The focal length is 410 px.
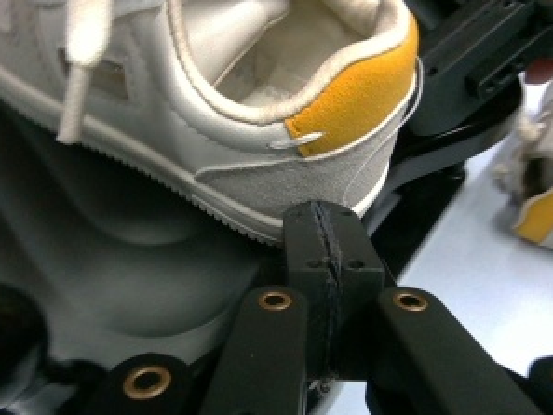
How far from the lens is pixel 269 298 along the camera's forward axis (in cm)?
7.0

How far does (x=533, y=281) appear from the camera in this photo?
0.244 meters

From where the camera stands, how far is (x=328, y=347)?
0.260 ft

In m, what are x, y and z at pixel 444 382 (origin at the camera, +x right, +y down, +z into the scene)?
(0.022, 0.023, 0.052)

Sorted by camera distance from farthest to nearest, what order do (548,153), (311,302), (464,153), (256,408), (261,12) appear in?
1. (548,153)
2. (464,153)
3. (261,12)
4. (311,302)
5. (256,408)

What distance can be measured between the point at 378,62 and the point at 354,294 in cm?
5.6

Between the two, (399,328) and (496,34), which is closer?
(399,328)

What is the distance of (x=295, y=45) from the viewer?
0.133 metres

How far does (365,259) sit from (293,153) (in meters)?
0.038

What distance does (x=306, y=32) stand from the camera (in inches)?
5.09

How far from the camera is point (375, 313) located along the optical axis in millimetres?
71

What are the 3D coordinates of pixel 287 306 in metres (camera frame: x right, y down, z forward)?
(0.002, 0.016, 0.067)

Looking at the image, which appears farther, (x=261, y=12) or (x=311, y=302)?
(x=261, y=12)

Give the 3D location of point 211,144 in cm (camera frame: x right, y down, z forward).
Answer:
(-1.7, -1.7, 10.8)

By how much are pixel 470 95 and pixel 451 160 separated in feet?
0.222

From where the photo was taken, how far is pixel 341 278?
0.251 ft

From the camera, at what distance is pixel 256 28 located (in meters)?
0.122

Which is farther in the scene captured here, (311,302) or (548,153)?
(548,153)

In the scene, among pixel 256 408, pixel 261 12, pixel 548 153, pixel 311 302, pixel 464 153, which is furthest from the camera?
pixel 548 153

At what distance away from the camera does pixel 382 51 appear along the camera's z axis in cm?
9.7

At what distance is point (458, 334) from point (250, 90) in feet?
0.360

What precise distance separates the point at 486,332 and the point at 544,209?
0.255 feet

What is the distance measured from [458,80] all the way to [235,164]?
72 millimetres
